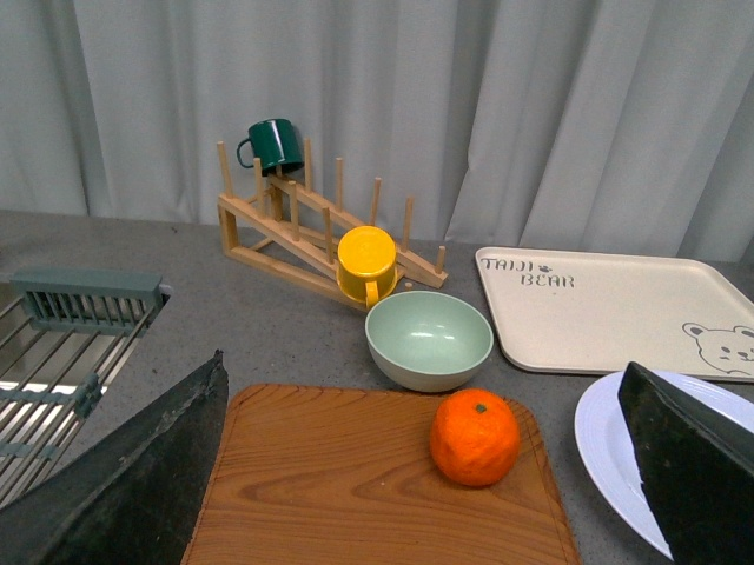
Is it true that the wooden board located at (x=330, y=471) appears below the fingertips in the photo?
Yep.
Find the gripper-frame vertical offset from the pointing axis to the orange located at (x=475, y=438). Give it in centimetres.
The gripper's vertical error to the orange located at (x=475, y=438), expressed in its own frame, is 21.7 cm down.
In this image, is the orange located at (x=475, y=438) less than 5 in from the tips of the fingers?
nope
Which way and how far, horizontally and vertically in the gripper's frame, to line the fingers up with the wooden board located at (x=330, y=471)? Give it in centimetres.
To center the wooden board located at (x=330, y=471) on the tool axis, the gripper moves 5.0 cm left and 27.4 cm down.
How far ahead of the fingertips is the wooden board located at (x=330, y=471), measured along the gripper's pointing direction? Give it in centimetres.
The wooden board located at (x=330, y=471) is 19.5 cm ahead.
